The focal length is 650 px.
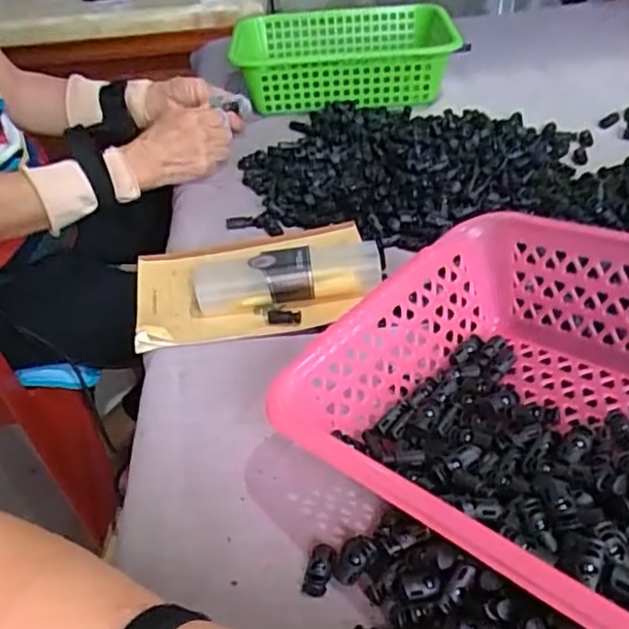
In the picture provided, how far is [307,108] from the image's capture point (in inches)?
36.62

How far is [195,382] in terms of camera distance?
482 millimetres

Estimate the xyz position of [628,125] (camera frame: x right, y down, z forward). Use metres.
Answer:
(0.379, -0.222, 0.819)

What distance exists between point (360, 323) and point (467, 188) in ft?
1.04

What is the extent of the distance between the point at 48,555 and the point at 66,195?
50.3 centimetres

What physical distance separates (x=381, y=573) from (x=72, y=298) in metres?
0.62

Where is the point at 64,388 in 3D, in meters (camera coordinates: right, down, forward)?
(-0.316, 0.097, 0.823)

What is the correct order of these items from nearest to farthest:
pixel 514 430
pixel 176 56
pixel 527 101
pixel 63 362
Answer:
pixel 514 430
pixel 63 362
pixel 527 101
pixel 176 56

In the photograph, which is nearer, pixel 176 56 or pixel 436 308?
pixel 436 308

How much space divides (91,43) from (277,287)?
4.670ft

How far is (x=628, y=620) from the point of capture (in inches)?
8.24

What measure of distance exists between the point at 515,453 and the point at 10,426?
69.3 centimetres

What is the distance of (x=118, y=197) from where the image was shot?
2.556 ft

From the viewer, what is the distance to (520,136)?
0.75 metres

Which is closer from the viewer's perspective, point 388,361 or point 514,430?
point 514,430

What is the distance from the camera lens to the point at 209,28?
162.8 centimetres

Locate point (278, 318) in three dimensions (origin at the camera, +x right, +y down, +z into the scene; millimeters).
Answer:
(-29, 6, 541)

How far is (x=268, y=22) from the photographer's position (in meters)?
1.03

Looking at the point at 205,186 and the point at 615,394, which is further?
the point at 205,186

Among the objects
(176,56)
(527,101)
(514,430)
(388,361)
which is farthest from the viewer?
(176,56)

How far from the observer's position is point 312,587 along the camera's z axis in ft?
1.09

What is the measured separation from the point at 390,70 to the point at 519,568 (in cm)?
75.9

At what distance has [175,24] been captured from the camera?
5.389 feet
